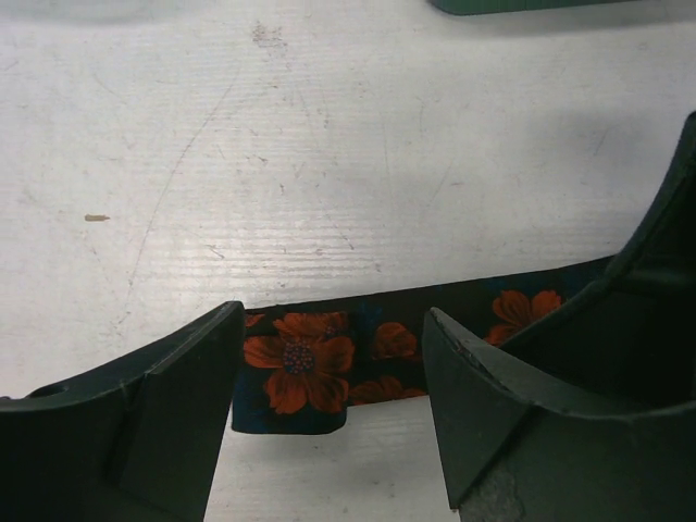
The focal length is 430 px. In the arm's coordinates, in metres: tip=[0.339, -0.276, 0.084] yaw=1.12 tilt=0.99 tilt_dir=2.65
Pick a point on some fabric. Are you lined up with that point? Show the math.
Fabric: pixel (320, 358)
Where the gripper would land, going straight down: (331, 314)
Offset right in the picture: about -0.004 m
Offset up in the picture: about -0.017 m
Picture right, in the arm's axes = (cos(yaw), sin(yaw)) = (cos(1.12), sin(1.12)) = (0.436, 0.900)
Picture up, in the arm's axes = (-sin(yaw), cos(yaw)) = (-0.900, 0.436)
Move = offset right * picture right + offset up * picture up = -0.004 * (0.436, 0.900) + (-0.017) * (-0.900, 0.436) = (0.014, -0.011) m
Target = tip + move = (0.339, -0.276) + (0.014, -0.011) = (0.353, -0.287) m
Distance to move = sqrt(0.014^2 + (-0.011)^2) = 0.018 m
Lined up (within 0.02 m)? 0.018 < 0.02, so yes
